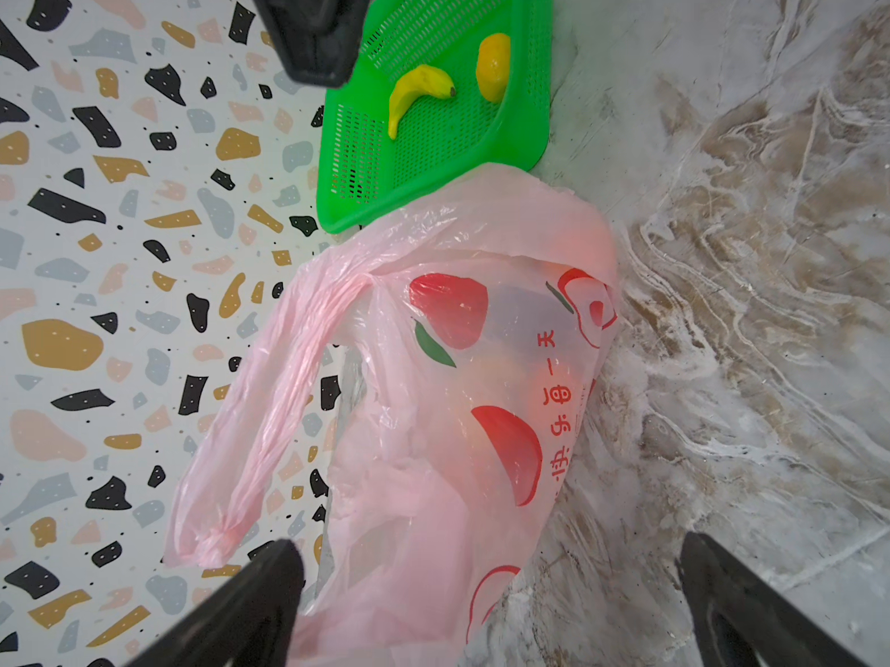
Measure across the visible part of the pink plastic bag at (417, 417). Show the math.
True size ≈ 19.9 cm
Opposite edges: (259, 336), (558, 491)
Size in the image = √((558 − 259)² + (491 − 336)²) = 337 px
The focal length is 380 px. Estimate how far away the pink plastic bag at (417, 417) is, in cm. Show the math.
Depth = focal length × true size / size in the image = 380 × 19.9 / 337 = 22.4 cm
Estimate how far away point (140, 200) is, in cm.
48.7
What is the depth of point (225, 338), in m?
0.561
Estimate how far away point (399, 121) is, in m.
0.584
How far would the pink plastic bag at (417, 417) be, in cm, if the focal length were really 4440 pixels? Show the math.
Depth = focal length × true size / size in the image = 4440 × 19.9 / 337 = 262.2 cm
